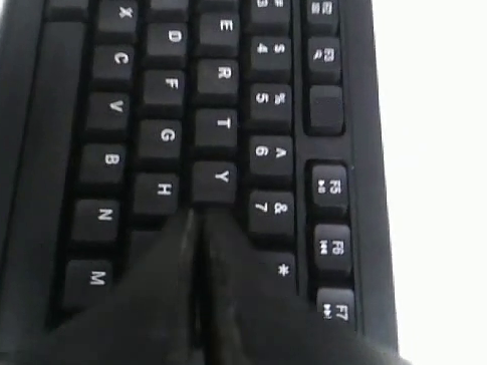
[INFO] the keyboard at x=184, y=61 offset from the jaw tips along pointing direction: 7.7 cm
